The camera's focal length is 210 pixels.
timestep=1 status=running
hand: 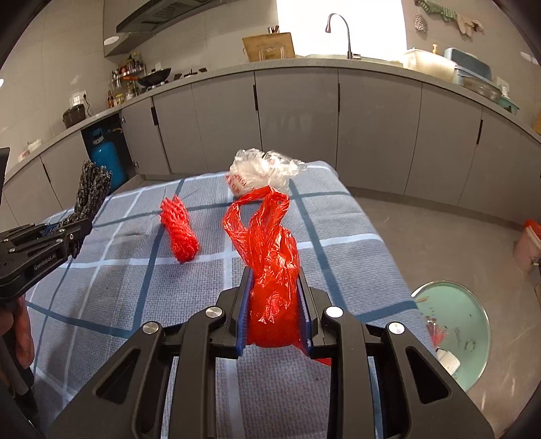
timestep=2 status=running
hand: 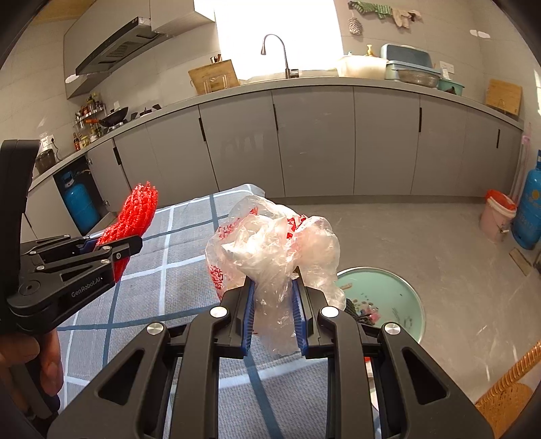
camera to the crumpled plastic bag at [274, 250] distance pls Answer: The camera is 11 centimeters from the crumpled plastic bag at [274, 250].
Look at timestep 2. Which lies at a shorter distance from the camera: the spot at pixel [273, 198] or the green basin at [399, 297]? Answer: Should be the green basin at [399, 297].
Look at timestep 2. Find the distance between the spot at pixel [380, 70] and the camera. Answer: I'd say 77 centimeters.
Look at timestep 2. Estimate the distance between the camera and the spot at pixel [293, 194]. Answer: The camera is 127 centimeters from the spot at pixel [293, 194].
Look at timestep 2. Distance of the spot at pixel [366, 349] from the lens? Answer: 6 centimeters from the camera.
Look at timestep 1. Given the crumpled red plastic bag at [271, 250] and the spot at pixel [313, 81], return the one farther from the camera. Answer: The spot at pixel [313, 81], it's more distant.
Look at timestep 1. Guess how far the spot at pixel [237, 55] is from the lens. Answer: Looks like 126 centimeters.
